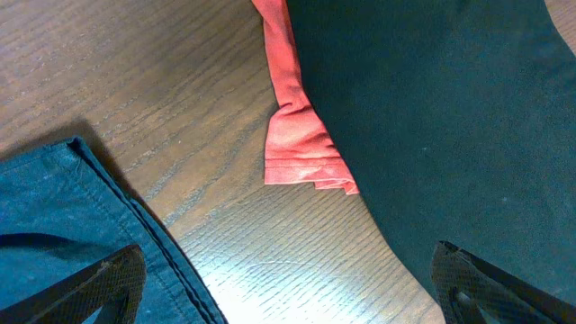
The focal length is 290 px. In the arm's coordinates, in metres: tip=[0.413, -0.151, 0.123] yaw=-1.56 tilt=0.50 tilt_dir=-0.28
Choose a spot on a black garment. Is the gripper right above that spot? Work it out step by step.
Black garment: at (438, 76)
Where the gripper would land: (260, 214)
Gap right in the picture ≈ 0.145 m
Gap up in the picture ≈ 0.110 m
Picture right, in the arm's axes = (cos(yaw), sin(yaw)) = (cos(-1.56), sin(-1.56)) = (0.011, -1.000)
Picture up, in the arm's axes = (-sin(yaw), cos(yaw)) = (1.000, 0.011)
Move = gap right × picture right + gap up × picture up = 0.145 × (0.011, -1.000) + 0.110 × (1.000, 0.011) = (0.112, -0.144) m
Target = tip + move = (0.413, -0.151) + (0.112, -0.144) = (0.525, -0.295) m
Distance to move = √(0.112² + (-0.144)²) = 0.182 m
Lined up (within 0.02 m)? 0.182 ≥ 0.02, so no
